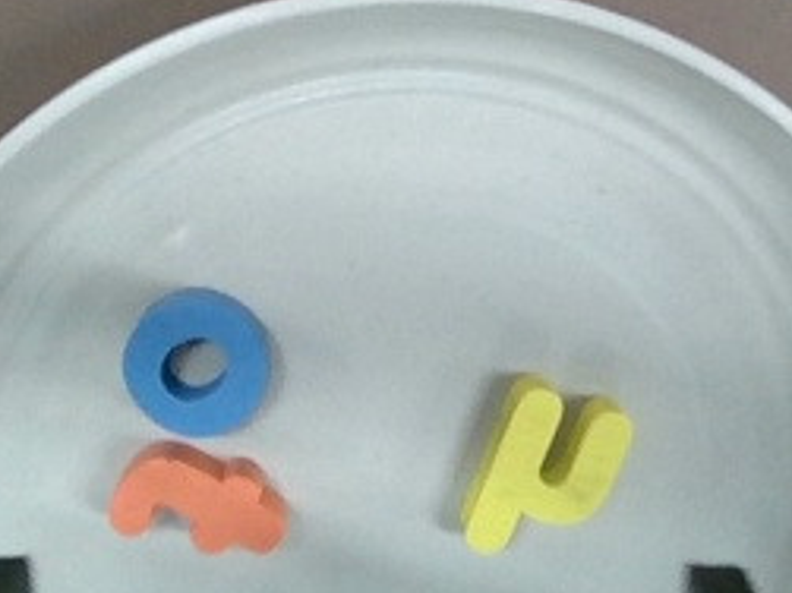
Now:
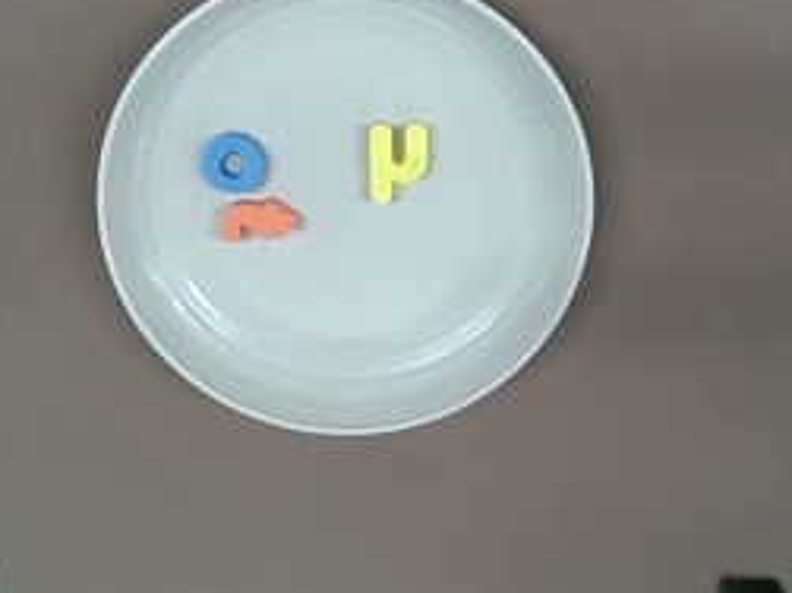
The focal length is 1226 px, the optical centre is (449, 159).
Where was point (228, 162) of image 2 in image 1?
[184, 358]
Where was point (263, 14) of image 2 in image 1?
[399, 65]
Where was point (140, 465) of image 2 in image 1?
out of view
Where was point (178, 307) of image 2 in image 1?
out of view
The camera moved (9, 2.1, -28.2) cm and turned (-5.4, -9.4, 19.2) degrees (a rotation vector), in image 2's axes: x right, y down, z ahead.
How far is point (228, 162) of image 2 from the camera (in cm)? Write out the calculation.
Match in image 1: (184, 358)
Lens distortion: small
Corrected for the turn = (184, 358) rotated by (5.4, 9.4, -19.2) degrees = (446, 281)
Disparity in x = 446 - 228 = 218 px
Pixels from centre = 446 - 449 = -3 px
Depth = (focal length · move right - pixels from centre · move ahead) / disparity = (1226 · 9 - (-3) · (-28.2)) / 218 = (11034 - 84.6) / 218 = 10949.4 / 218 = 50.2 cm
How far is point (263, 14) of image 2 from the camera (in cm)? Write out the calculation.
Match in image 1: (399, 65)
Lens distortion: small
Corrected for the turn = (399, 65) rotated by (5.4, 9.4, -19.2) degrees = (550, -63)
Disparity in x = 550 - 263 = 287 px
Pixels from centre = 550 - 449 = 101 px
Depth = (focal length · move right - pixels from centre · move ahead) / disparity = (1226 · 9 - 101 · (-28.2)) / 287 = (11034 - (-2848.2)) / 287 = 13882.2 / 287 = 48.4 cm
